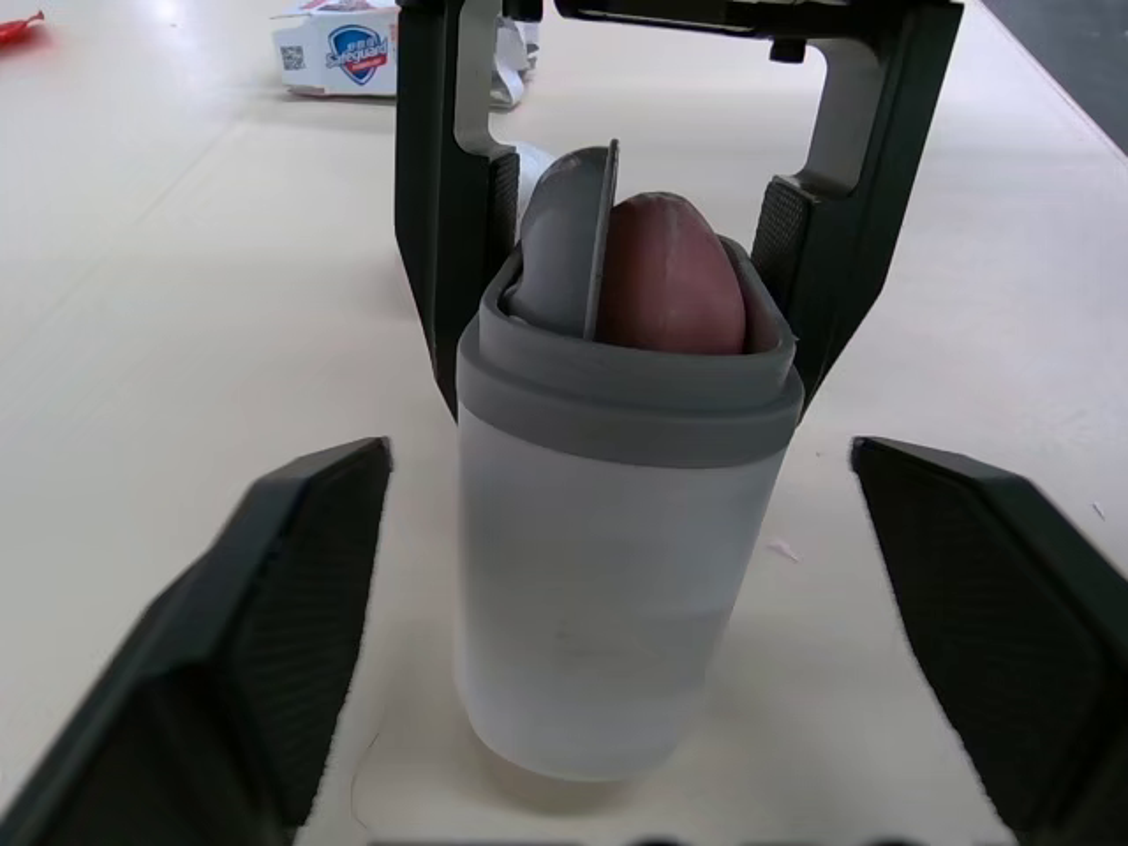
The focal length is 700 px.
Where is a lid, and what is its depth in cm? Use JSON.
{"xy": [568, 240], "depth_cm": 8.3}
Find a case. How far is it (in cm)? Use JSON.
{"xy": [608, 582], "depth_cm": 8.9}
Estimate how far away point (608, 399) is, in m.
0.078
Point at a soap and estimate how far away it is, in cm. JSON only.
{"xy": [668, 274], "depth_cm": 8.4}
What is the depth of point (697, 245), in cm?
8.5
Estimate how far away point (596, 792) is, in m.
0.118
